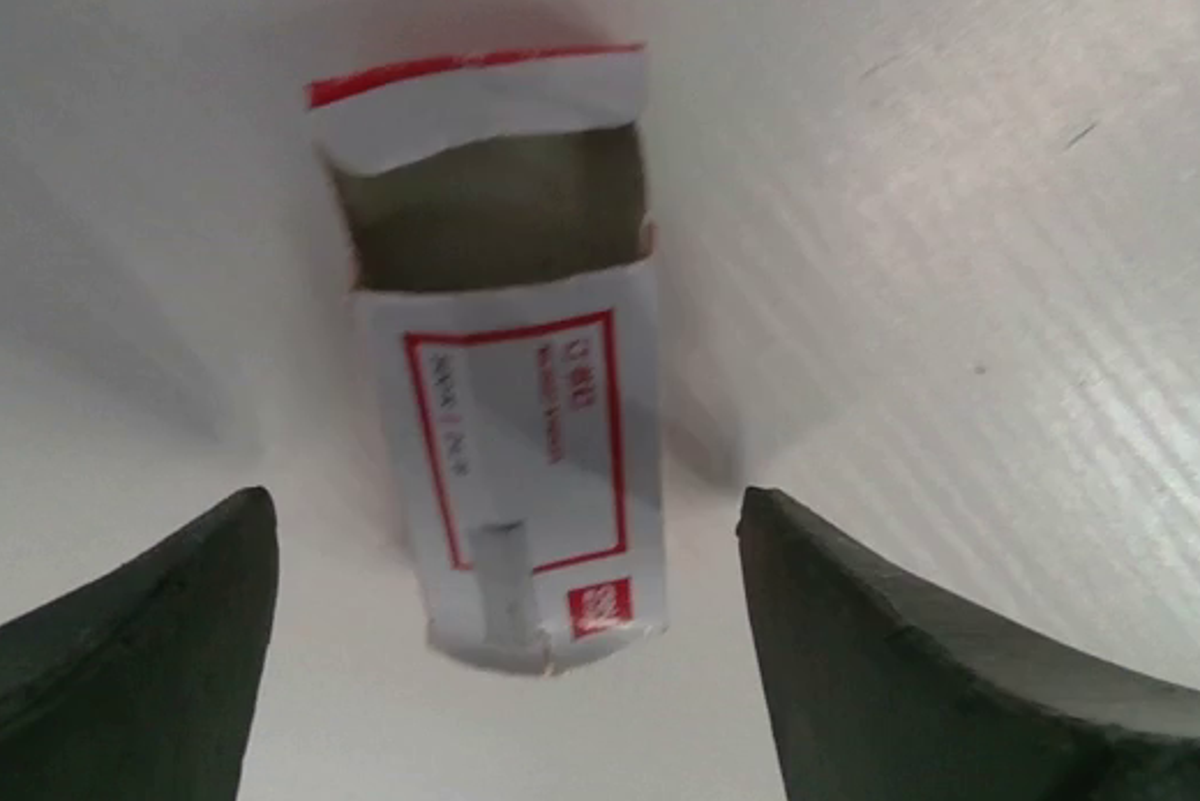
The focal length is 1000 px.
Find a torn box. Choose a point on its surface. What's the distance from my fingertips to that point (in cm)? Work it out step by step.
Where the fingertips would meet: at (508, 509), depth ≈ 14.9 cm
Torn box: at (476, 144), depth ≈ 11.2 cm
Ahead = object depth − fingertip depth = 11.2 − 14.9 = -3.7 cm
Right of the fingertips ≈ -0.3 cm
Down from the fingertips ≈ -4.5 cm
Distance = √(ahead² + right² + down²) = √((-3.7)² + (-0.3)² + (-4.5)²) = 5.8 cm
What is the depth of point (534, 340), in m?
0.122
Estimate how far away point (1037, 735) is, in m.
0.066
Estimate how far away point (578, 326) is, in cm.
12.2
